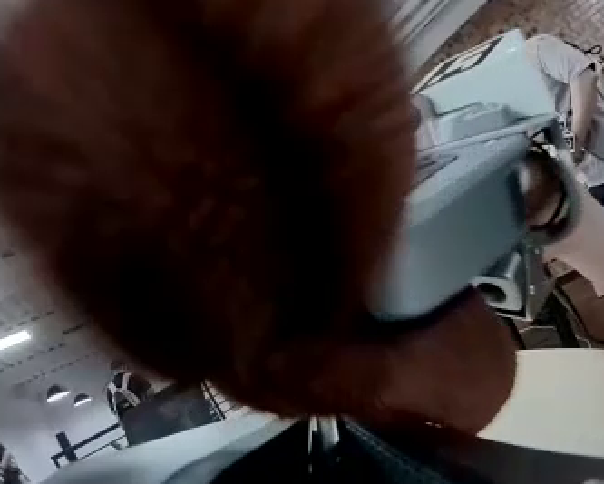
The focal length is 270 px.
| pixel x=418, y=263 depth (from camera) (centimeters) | 7.0 |
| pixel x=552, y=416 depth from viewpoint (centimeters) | 21.5 |
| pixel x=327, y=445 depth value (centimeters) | 6.9 |
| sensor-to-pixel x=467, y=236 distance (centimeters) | 7.4 |
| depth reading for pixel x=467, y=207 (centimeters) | 7.5 |
